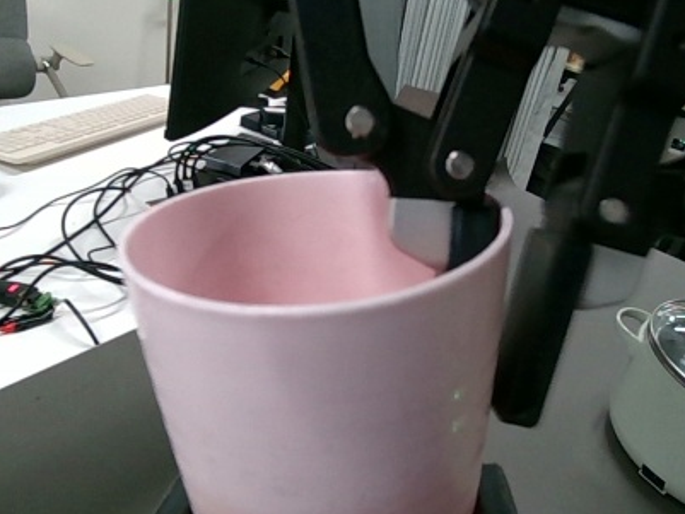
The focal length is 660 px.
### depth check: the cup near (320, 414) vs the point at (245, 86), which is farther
point at (245, 86)

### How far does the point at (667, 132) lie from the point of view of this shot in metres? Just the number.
0.122

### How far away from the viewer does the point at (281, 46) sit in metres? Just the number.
1.140

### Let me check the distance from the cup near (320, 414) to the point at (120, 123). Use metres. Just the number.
1.267

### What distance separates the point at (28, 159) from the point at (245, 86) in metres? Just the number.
0.361

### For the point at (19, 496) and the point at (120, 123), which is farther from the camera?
point at (120, 123)

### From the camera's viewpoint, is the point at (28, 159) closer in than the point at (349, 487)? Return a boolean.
False

